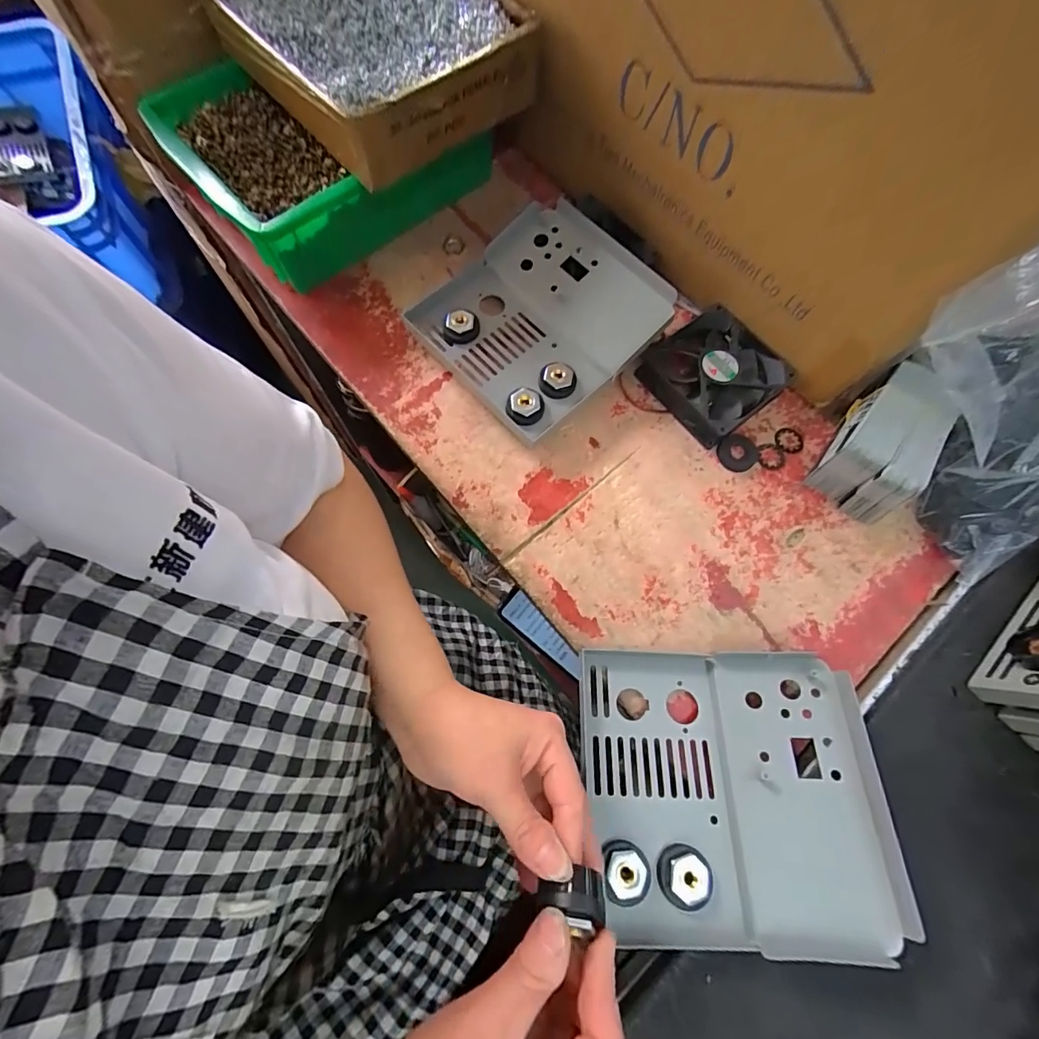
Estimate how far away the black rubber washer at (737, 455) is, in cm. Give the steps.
Edges: (715, 452), (759, 452)
Actual size ≈ 3.6 cm
Apparent size = 759 - 715 = 44 px
Focal length ≈ 470 px
Depth = focal length × actual size / apparent size = 470 × 3.6 / 44 = 38.5 cm
